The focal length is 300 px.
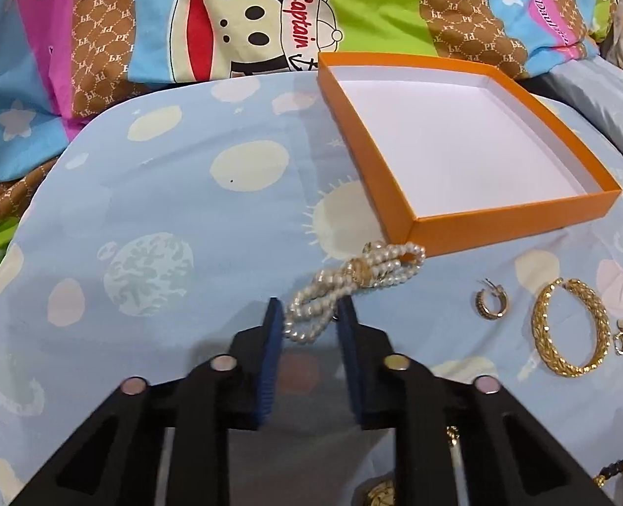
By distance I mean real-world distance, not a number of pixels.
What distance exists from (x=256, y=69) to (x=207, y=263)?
25.9 centimetres

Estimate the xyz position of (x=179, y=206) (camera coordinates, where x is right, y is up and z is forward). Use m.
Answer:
(-0.077, 0.026, 0.163)

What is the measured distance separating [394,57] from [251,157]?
0.18 metres

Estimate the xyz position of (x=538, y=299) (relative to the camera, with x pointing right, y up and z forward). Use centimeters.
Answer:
(11.9, -2.7, 12.5)

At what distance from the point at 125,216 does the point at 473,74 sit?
0.36 meters

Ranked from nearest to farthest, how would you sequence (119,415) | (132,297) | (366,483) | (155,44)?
(119,415) → (366,483) → (132,297) → (155,44)

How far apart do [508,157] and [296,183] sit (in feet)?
0.56

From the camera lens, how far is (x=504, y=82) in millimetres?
239

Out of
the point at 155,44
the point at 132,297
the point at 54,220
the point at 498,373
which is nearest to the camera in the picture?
the point at 498,373

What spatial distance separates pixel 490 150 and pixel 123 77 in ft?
1.30

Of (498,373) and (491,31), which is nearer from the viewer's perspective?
(498,373)

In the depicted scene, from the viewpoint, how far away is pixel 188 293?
13.3 centimetres

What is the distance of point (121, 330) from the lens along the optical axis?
0.394ft

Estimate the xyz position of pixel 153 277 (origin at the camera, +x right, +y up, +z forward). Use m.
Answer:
(-0.079, -0.014, 0.137)

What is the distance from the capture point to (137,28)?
25.5 cm

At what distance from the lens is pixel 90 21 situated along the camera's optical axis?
0.24 meters

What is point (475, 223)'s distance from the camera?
12.7cm

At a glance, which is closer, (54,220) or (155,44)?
(54,220)

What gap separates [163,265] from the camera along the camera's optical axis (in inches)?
5.56

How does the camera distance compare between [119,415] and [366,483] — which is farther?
[366,483]

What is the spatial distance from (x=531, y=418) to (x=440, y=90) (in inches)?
11.68

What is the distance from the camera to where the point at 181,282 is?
136 millimetres

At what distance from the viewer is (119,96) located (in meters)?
0.28
